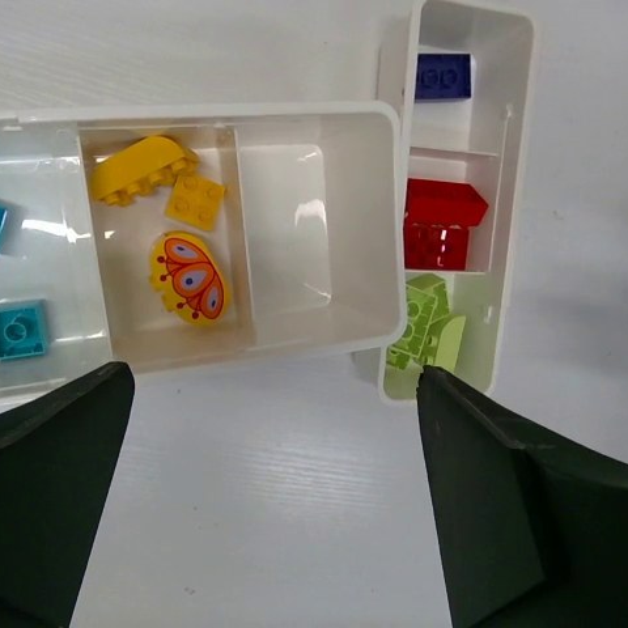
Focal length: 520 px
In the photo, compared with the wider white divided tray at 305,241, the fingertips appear lower.
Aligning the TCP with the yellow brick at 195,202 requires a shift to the left.
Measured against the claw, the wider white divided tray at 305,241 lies right.
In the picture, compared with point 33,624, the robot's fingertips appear higher.
